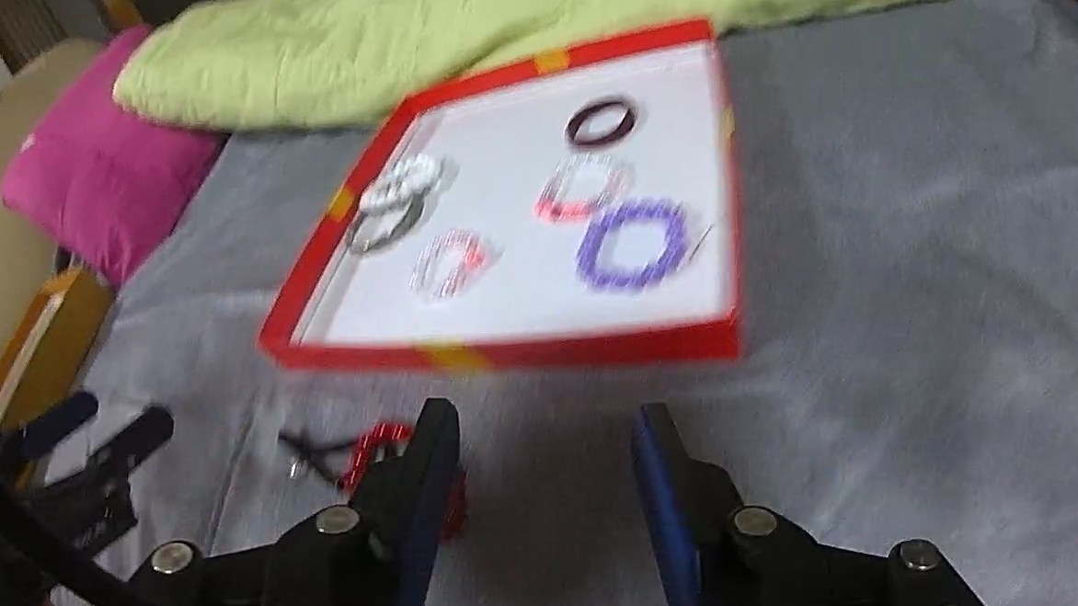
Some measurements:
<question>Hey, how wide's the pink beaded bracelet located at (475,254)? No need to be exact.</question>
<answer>2 in</answer>
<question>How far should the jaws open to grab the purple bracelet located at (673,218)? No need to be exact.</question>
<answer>2 in</answer>
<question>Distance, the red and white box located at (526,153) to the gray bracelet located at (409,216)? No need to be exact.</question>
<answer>4 in</answer>
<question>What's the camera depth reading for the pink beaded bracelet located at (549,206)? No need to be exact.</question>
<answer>13 in</answer>
